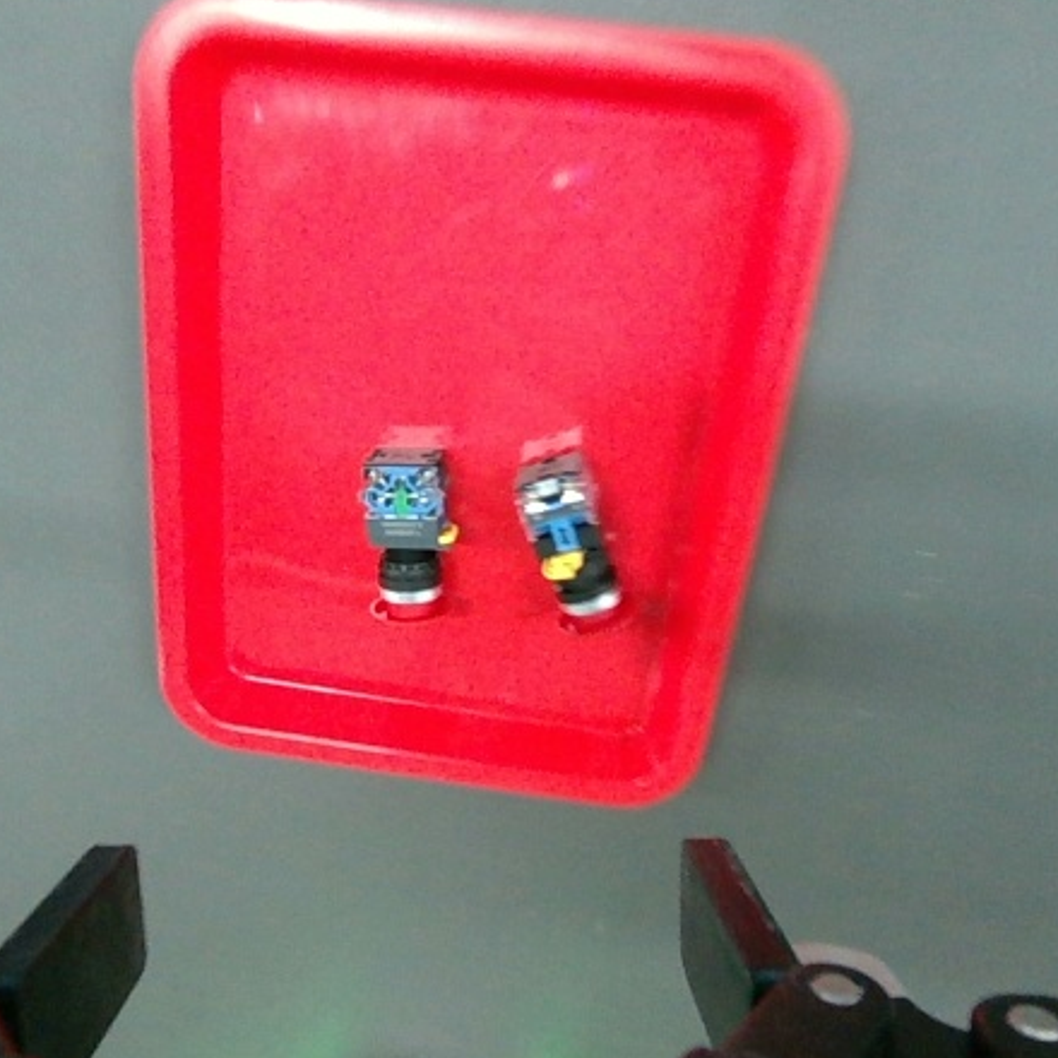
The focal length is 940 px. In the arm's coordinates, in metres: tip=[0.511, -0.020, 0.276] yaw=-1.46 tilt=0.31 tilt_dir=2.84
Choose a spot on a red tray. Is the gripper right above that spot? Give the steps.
Red tray: at (496, 229)
Spot straight below the gripper: (523, 478)
Error right in the image ≈ -0.012 m
Error up in the image ≈ 0.102 m
Image right, in the arm's axes = (cos(yaw), sin(yaw)) = (cos(-1.46), sin(-1.46)) = (0.111, -0.994)
Image up, in the arm's axes = (-sin(yaw), cos(yaw)) = (0.994, 0.111)
Move = error right × image right + error up × image up = -0.012 × (0.111, -0.994) + 0.102 × (0.994, 0.111) = (0.100, 0.023) m
Target = tip + move = (0.511, -0.020) + (0.100, 0.023) = (0.611, 0.003) m
Distance to move = √(0.100² + 0.023²) = 0.103 m
Lined up (within 0.02 m)? 0.103 ≥ 0.02, so no
